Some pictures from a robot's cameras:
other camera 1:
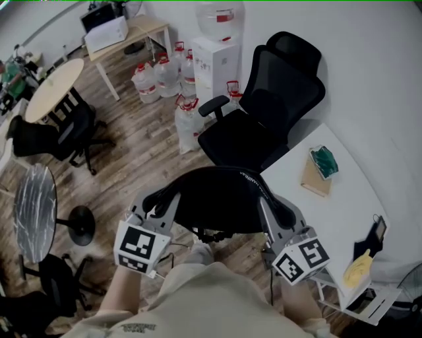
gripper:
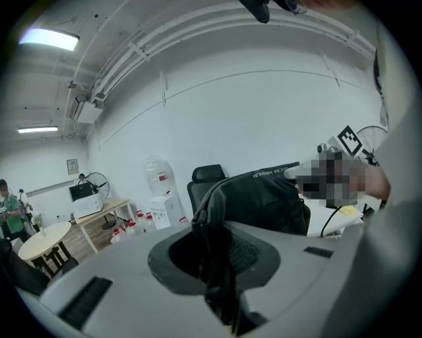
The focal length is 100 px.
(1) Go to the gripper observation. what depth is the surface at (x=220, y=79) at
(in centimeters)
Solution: The camera depth at the surface at (x=220, y=79) is 92.9 centimetres.
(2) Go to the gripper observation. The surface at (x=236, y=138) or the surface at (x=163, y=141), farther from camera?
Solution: Between the surface at (x=236, y=138) and the surface at (x=163, y=141), the more distant from the lens is the surface at (x=163, y=141).
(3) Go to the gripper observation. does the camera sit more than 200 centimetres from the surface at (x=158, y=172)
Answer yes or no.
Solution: No
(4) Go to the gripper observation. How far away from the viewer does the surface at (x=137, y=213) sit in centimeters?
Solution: The range from the camera to the surface at (x=137, y=213) is 151.8 centimetres.
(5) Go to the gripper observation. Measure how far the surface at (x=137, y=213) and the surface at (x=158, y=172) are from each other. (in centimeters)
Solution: The actual distance between the surface at (x=137, y=213) and the surface at (x=158, y=172) is close to 112.9 centimetres.
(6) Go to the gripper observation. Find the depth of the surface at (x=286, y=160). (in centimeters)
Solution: The z-distance from the camera to the surface at (x=286, y=160) is 90.0 centimetres.
